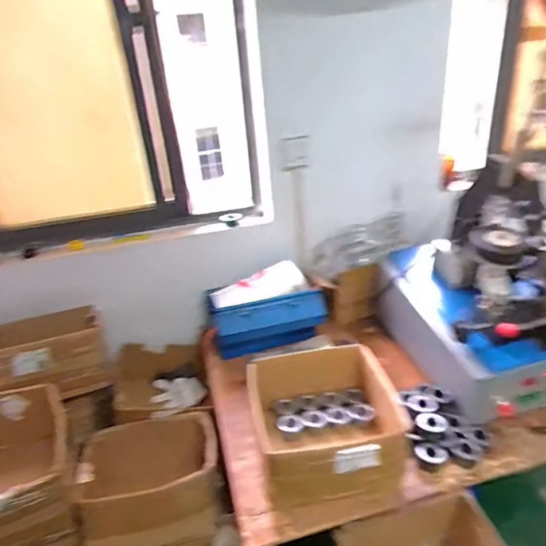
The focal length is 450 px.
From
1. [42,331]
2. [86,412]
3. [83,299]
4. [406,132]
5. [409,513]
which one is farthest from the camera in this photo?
[406,132]

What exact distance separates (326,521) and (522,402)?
1.934 ft

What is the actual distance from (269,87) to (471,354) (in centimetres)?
93.5

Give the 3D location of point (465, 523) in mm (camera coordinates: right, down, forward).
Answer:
(435, 564, 1003)

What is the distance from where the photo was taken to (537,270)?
3.830ft

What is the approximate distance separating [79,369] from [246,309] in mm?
503

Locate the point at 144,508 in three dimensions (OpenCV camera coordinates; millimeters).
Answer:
(-296, 542, 1025)

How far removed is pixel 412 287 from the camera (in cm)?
168.9

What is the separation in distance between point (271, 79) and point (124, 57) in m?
0.400

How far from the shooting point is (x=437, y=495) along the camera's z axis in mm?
995

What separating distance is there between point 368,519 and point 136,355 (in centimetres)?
91.5

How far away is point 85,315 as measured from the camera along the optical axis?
1423mm

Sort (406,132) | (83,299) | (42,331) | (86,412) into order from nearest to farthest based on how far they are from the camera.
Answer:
(86,412) → (42,331) → (83,299) → (406,132)

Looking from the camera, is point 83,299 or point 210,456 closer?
point 210,456

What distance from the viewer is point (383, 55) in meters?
1.544

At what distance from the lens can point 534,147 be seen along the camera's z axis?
1.039 meters

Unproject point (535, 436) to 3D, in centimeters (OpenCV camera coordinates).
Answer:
(63.7, 39.6, 108.1)

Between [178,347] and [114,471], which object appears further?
[178,347]

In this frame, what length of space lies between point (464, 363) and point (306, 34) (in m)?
1.021

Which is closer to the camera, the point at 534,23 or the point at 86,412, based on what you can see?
the point at 86,412

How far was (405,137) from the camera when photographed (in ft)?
6.215

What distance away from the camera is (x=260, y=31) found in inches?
46.52

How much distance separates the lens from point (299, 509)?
979 mm
